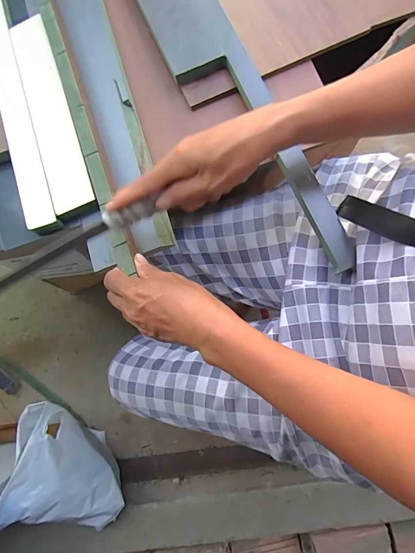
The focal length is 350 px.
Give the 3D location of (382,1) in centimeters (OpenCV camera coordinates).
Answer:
(22.6, -35.6, 43.5)

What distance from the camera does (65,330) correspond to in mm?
964

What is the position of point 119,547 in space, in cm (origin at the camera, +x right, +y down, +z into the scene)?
(-19.4, 59.7, 80.6)

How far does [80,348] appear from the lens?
95.1 cm

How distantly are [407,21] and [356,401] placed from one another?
47.9cm

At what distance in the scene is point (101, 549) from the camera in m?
0.81

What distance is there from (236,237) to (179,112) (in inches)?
6.91

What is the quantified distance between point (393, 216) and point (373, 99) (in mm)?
99

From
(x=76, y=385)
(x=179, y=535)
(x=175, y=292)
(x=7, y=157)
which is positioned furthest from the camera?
(x=76, y=385)

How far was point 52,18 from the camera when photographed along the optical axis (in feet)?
1.36

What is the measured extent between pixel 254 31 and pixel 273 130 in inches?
9.30

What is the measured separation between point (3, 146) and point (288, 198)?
13.71 inches

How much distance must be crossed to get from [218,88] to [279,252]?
210mm

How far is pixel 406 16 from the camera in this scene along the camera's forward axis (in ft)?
1.42

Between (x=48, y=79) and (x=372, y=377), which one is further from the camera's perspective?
(x=48, y=79)

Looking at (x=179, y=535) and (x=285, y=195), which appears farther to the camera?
(x=179, y=535)

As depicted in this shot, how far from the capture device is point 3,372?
3.068 ft

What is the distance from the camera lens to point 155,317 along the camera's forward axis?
31.0 centimetres

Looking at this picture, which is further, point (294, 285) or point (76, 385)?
point (76, 385)

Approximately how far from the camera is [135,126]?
0.40 meters

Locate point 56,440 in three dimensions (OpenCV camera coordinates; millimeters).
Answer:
(-309, 334, 738)

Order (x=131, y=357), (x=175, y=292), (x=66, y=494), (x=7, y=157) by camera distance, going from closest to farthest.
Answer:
(x=175, y=292)
(x=7, y=157)
(x=131, y=357)
(x=66, y=494)

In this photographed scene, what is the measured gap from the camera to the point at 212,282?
0.48 metres
